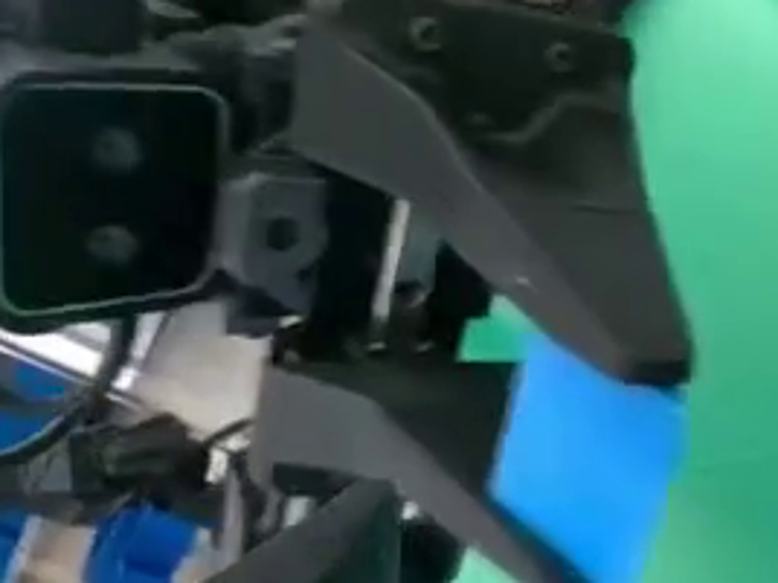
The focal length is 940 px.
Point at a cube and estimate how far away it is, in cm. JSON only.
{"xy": [582, 474], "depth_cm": 12.4}
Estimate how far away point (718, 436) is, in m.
0.314
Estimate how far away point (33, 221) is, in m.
0.154
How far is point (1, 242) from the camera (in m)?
0.152
